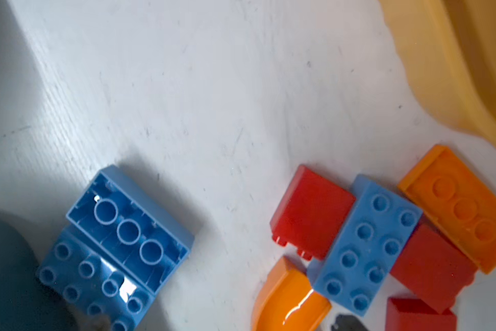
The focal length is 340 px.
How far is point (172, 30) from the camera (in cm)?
19.8
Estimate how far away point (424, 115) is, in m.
0.194
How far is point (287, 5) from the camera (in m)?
0.193
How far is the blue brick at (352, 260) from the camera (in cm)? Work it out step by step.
Actual size ≈ 6.2 cm
Endpoints: (331, 300), (391, 191)
Apparent size = sqrt((391 - 331)^2 + (300 - 191)^2) = 124 px
Depth = focal length * actual size / apparent size = 340 * 6.2 / 124 = 17.0 cm
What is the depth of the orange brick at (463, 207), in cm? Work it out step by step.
Actual size ≈ 3.2 cm
Endpoints: (441, 230), (485, 186)
Apparent size = sqrt((485 - 441)^2 + (230 - 186)^2) = 62 px
Depth = focal length * actual size / apparent size = 340 * 3.2 / 62 = 17.5 cm
